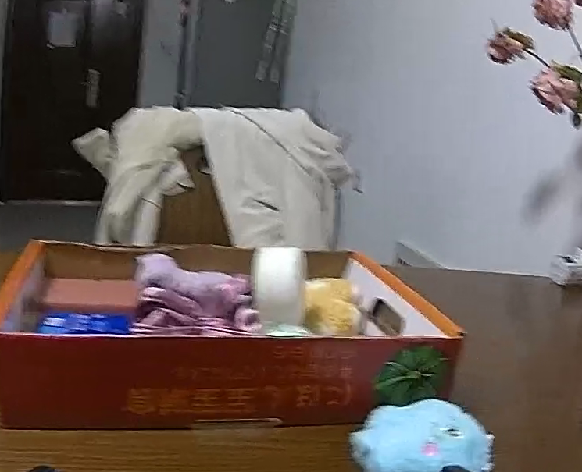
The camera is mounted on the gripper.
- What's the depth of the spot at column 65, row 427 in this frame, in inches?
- ~13.6 inches.
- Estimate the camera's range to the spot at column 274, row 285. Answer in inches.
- ~16.6 inches.
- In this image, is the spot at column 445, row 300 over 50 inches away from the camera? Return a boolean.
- False
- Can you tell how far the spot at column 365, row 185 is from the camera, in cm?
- ~208.9 centimetres.
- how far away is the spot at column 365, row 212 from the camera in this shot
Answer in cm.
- ~206.9 centimetres.
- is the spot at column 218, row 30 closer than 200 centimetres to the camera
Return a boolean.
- False
